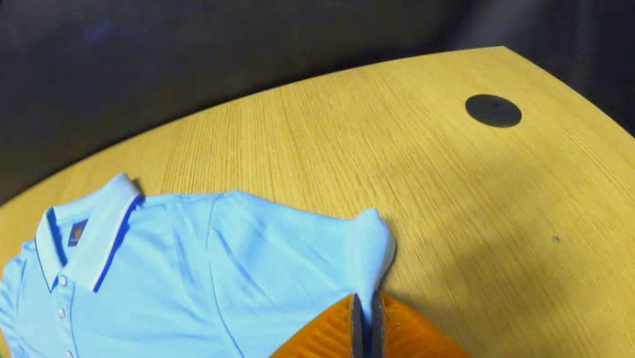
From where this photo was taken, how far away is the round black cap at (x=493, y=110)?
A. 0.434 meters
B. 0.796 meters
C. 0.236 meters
C.
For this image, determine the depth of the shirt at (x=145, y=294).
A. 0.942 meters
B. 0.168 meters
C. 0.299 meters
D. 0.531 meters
B.
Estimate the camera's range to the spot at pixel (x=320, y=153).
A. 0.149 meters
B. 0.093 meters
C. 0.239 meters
C.
